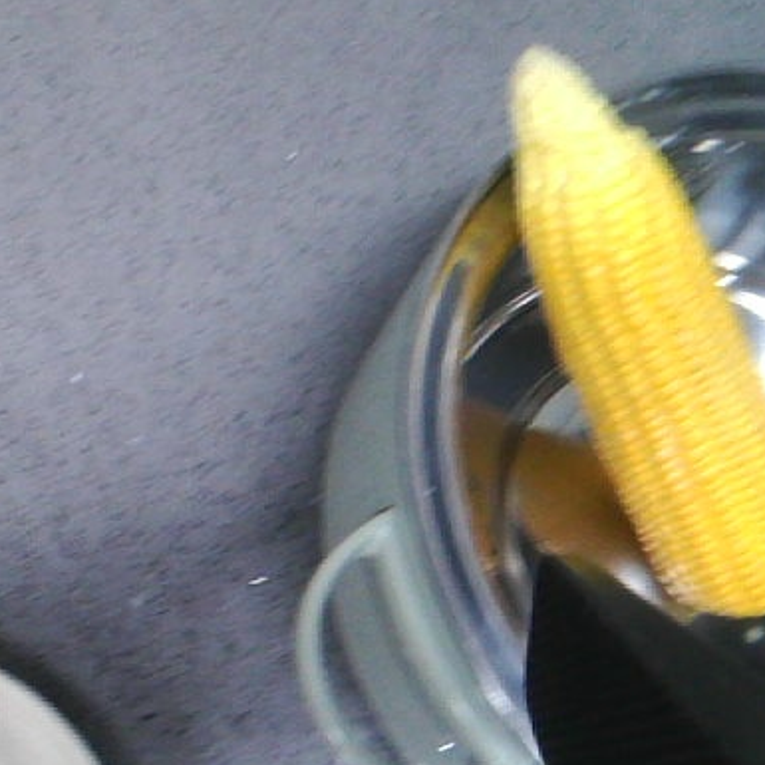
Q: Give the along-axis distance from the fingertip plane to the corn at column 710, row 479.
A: approx. 14.8 cm
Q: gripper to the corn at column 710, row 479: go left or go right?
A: right
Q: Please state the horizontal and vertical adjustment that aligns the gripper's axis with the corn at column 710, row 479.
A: 13.0 cm right and 5.6 cm down
